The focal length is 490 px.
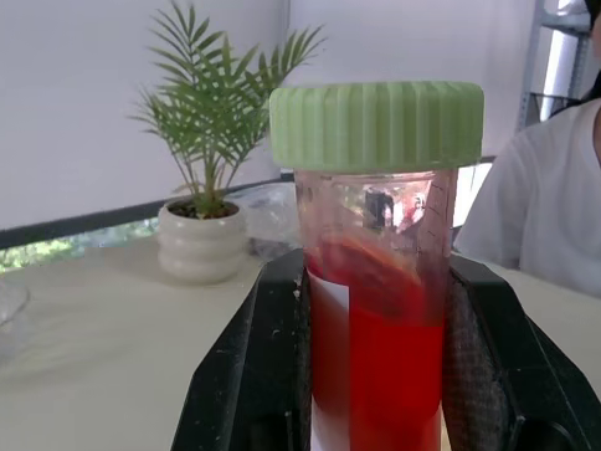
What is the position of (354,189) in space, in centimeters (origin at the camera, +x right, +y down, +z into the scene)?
(0.8, -0.5, 7.2)

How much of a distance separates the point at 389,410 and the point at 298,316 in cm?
2.5

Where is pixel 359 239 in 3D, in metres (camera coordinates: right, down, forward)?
(0.009, 0.002, 0.075)

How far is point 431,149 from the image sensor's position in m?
0.068

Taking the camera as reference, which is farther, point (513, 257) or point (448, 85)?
point (513, 257)

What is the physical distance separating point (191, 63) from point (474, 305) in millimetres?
463

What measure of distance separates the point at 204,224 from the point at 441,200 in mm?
462

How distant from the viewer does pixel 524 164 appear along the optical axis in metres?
0.863

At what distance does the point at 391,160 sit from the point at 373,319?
0.025 metres

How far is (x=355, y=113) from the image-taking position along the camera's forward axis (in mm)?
67

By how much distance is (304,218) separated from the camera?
0.081 metres

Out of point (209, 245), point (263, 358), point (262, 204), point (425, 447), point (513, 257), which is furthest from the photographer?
point (513, 257)

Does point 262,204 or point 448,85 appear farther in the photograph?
point 262,204

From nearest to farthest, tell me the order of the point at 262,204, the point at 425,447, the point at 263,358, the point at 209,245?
the point at 263,358 → the point at 425,447 → the point at 209,245 → the point at 262,204

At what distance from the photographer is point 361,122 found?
6.7cm

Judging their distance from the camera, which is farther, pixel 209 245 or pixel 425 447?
pixel 209 245

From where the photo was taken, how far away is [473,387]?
0.225 ft

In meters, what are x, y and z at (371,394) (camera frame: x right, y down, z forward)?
(0.012, 0.028, 0.079)

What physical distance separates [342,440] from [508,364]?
3.5 centimetres

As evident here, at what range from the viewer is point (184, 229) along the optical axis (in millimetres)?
518

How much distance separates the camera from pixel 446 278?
0.081 meters

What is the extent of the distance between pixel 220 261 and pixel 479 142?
0.483 m

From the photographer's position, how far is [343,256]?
7.6cm
